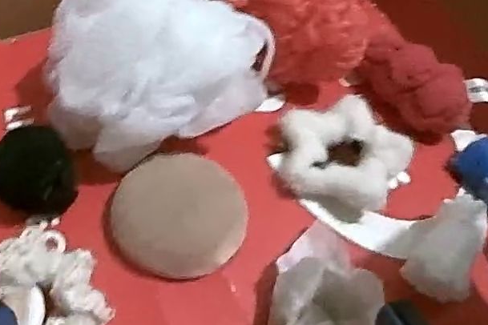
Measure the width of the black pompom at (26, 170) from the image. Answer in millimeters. 38
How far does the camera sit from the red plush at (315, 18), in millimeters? 217
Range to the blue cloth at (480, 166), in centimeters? 22.3
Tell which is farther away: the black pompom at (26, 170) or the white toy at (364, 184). white toy
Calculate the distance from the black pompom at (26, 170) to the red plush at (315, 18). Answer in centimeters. 14.5
